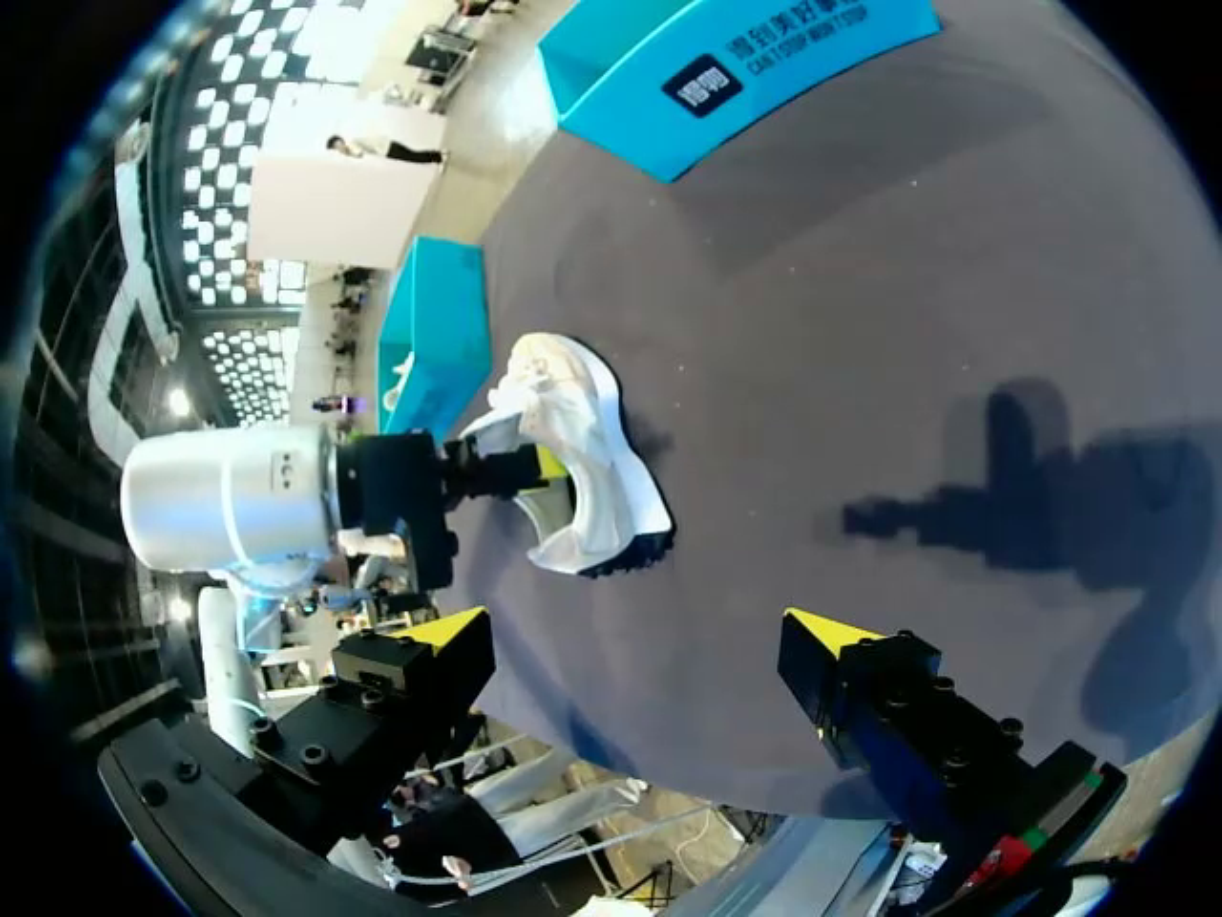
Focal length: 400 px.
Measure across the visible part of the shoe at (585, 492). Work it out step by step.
Physical size ≈ 26.1 cm
Edge pixels: (512, 355), (627, 569)
Size in pixels = √((627 − 512)² + (569 − 355)²) = 243 px
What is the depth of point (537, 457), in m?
0.33
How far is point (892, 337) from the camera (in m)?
0.22
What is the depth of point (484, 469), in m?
0.29
